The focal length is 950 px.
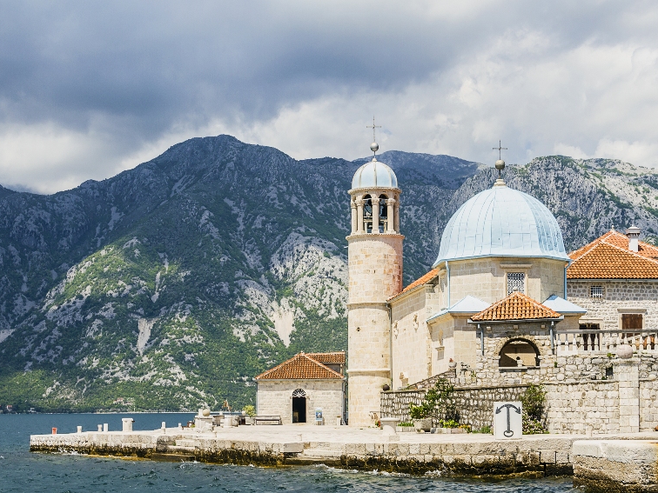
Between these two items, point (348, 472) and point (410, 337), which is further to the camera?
point (410, 337)

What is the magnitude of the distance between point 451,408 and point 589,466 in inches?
475

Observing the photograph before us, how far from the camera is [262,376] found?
60054mm

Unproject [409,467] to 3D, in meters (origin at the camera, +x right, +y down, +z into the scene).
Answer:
(2.62, 7.19, 30.81)

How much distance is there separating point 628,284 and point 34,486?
1080 inches

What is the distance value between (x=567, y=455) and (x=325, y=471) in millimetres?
8103

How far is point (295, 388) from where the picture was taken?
59.8m

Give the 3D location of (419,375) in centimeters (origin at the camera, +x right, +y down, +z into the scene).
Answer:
(448, 641, 4710)

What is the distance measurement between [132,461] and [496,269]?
17.9 metres

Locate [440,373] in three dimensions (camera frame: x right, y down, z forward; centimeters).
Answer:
(479, 544, 4049)

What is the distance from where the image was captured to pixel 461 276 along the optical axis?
43044mm

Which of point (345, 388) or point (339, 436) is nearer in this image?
point (339, 436)

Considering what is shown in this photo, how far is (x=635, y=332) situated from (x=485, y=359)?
5600 millimetres

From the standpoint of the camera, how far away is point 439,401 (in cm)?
3685

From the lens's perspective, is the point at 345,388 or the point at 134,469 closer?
the point at 134,469

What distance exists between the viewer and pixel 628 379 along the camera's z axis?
30510 mm

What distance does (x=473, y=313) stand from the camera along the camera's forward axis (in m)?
40.5

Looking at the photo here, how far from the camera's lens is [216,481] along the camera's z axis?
3184 centimetres

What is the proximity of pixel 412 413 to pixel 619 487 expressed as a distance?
15623 mm

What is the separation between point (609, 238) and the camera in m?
52.8

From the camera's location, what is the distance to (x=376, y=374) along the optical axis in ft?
175

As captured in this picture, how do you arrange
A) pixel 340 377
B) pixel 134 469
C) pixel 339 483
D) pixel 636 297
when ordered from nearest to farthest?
1. pixel 339 483
2. pixel 134 469
3. pixel 636 297
4. pixel 340 377

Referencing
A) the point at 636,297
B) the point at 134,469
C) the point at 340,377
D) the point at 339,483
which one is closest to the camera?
the point at 339,483
